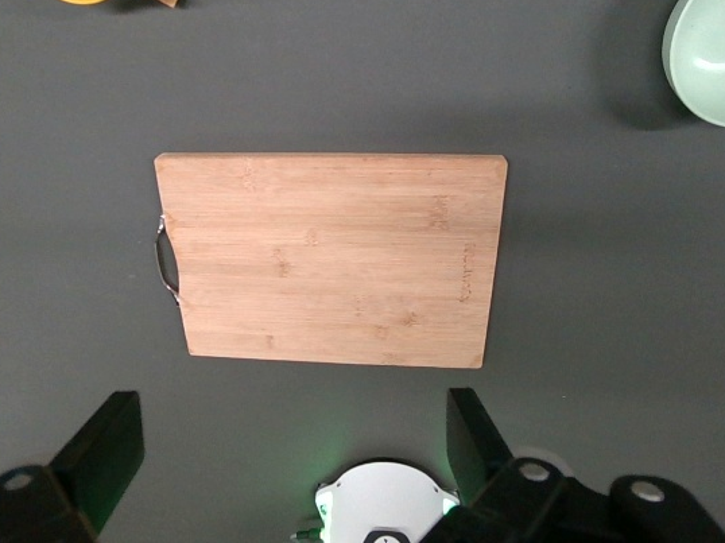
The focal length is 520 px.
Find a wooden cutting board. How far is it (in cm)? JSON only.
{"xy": [341, 259], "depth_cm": 52.7}
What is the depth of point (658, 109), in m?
0.448
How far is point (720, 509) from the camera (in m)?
0.633
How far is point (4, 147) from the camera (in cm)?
52.4
